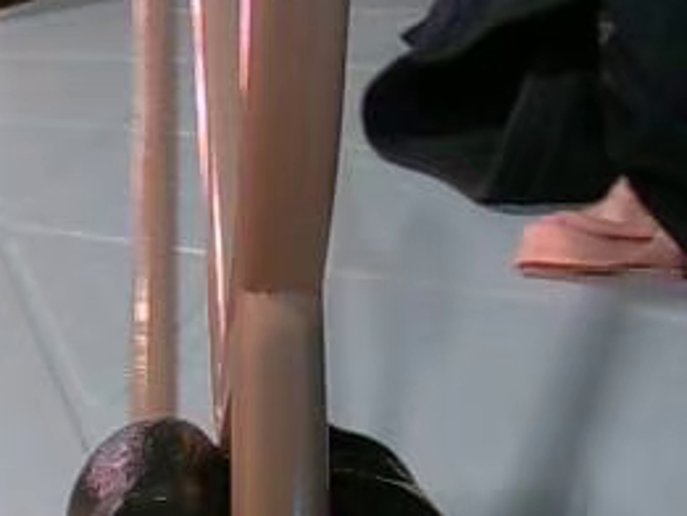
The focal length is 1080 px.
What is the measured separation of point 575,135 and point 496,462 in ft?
0.480

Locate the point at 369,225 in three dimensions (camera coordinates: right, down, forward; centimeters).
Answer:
(0.7, -1.0, 35.4)

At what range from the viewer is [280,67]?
0.243ft

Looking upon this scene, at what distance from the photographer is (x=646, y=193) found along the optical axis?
314 mm

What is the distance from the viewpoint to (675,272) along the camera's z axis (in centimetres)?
31.0

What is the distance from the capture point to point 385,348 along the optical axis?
0.281 metres

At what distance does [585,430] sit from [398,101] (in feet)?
0.713

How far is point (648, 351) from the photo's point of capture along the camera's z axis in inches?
10.84

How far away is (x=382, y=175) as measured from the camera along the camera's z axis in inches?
15.35

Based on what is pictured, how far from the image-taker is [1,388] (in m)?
0.271

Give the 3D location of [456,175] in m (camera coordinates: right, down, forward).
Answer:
(0.037, -0.027, 0.376)

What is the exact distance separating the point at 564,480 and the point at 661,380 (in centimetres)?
4.7

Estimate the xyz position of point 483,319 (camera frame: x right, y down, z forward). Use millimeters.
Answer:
(36, 17, 292)

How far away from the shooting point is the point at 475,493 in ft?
0.740

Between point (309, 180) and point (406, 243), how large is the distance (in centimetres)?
26.6

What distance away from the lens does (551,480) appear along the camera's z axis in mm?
229
